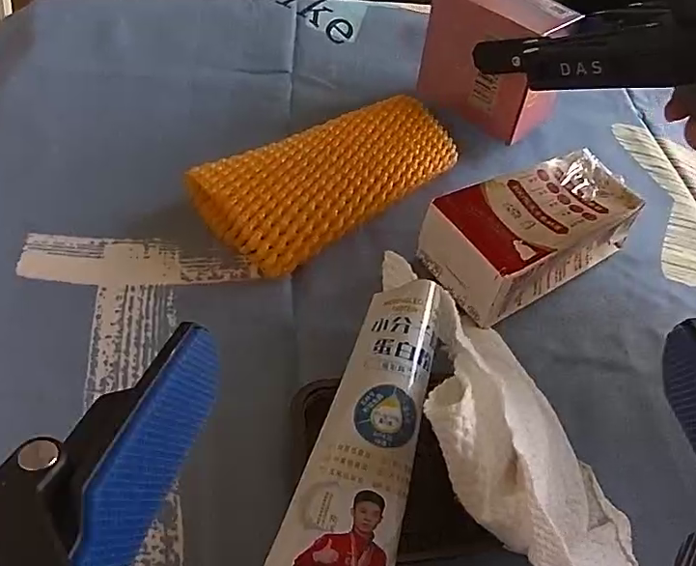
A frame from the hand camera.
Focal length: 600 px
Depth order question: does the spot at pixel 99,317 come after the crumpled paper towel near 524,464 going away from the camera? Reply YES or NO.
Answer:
YES.
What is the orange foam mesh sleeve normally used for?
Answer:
Cushioning fruit or fragile items
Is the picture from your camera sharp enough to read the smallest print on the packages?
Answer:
No, the image is a little soft, so the smallest print is blurred.
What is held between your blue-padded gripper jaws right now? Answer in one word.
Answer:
Nothing
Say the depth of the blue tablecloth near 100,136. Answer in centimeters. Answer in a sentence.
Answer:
The camera is 30.6 cm from the blue tablecloth near 100,136.
